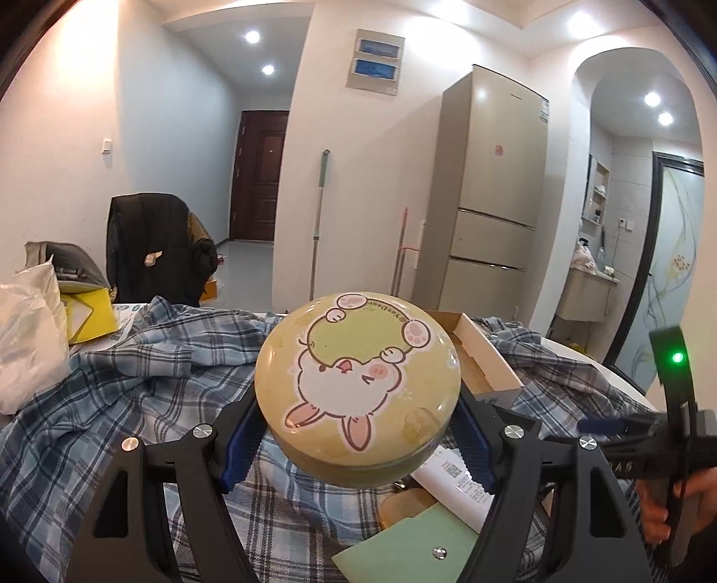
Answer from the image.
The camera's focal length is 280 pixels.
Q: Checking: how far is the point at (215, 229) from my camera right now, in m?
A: Looks like 3.478 m.
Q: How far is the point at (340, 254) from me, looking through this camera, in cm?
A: 172.7 cm from the camera.
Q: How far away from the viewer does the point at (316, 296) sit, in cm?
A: Estimated at 181.5 cm.
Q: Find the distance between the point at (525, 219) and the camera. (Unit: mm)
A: I'd say 1252 mm.
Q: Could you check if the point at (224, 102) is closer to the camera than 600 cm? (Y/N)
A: Y
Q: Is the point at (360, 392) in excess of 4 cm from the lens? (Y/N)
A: Y
